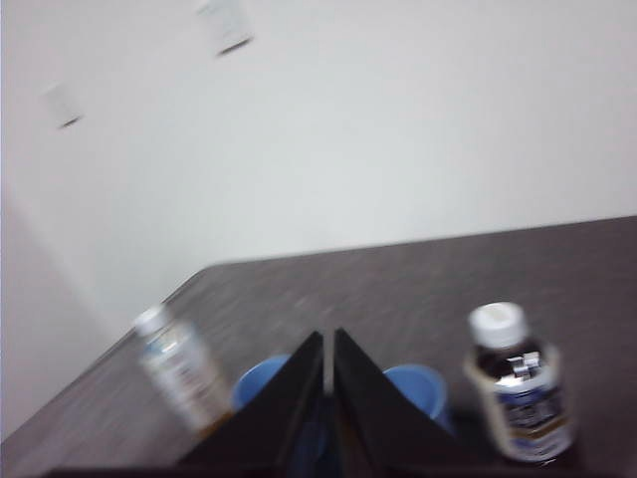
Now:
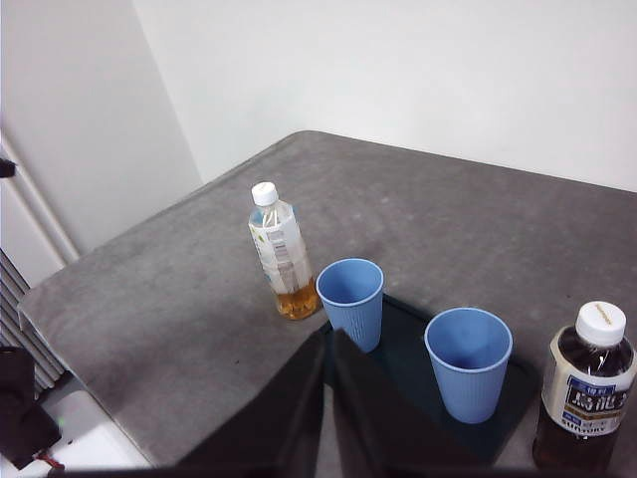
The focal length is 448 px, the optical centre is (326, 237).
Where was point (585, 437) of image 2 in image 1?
[547, 461]
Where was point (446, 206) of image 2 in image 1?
[358, 291]
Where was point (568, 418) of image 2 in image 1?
[519, 446]
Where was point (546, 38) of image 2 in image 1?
[391, 123]
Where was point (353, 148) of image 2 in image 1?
[260, 267]
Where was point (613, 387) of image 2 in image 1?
[540, 389]
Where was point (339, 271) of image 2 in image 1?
[256, 379]
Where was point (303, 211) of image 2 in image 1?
[219, 339]
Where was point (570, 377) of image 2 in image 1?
[496, 395]
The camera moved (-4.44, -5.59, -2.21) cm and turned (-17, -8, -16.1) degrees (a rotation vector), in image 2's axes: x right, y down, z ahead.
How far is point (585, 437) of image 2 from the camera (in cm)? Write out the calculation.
In image 1: (547, 461)
Lens distortion: small
With the camera's turn undone = (547, 461) rotated by (17, 8, 16.1) degrees = (547, 379)
Parallax in y = 379 - 437 = -58 px
Pixels from centre = 379 - 237 = 142 px
Depth = (focal length · move down - pixels from centre · move ahead) / parallax = (448 · (-5.59) - 142 · (-2.21)) / (-58) = (-2504.32 - (-313.82)) / (-58) = -2190.5 / (-58) = 37.8 cm
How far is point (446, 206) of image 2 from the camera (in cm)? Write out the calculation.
In image 1: (358, 291)
Lens distortion: small
With the camera's turn undone = (358, 291) rotated by (17, 8, 16.1) degrees = (424, 174)
Parallax in y = 174 - 206 = -32 px
Pixels from centre = 174 - 237 = -63 px
Depth = (focal length · move down - pixels from centre · move ahead) / parallax = (448 · (-5.59) - (-63) · (-2.21)) / (-32) = (-2504.32 - 139.23) / (-32) = -2643.55 / (-32) = 82.6 cm
